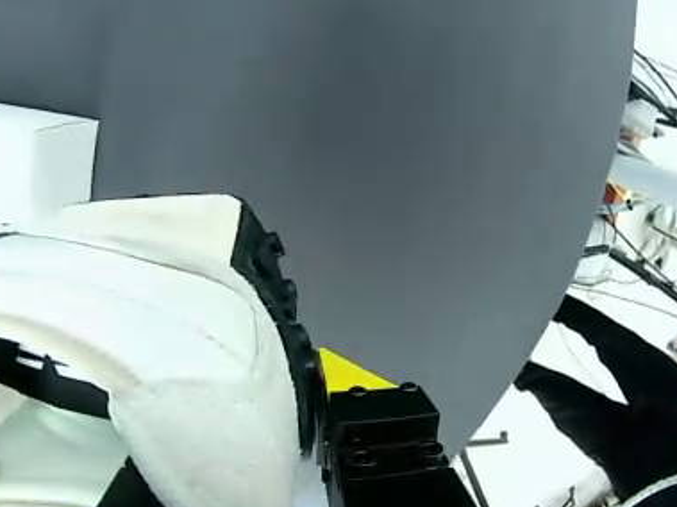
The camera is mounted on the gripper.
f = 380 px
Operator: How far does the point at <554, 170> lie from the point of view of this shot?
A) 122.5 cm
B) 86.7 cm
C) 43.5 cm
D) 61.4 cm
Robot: C)
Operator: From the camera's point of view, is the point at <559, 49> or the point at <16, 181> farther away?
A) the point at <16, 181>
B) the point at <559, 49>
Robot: B)
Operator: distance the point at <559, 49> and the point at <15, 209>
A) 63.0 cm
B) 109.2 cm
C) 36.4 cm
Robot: A)
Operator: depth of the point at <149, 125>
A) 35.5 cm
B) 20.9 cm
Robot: A)
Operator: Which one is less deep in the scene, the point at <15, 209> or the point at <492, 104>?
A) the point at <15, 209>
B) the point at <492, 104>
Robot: A)
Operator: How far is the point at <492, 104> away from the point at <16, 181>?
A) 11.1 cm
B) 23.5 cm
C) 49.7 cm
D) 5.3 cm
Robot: C)
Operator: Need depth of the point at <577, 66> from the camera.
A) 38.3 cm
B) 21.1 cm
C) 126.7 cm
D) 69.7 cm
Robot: A)
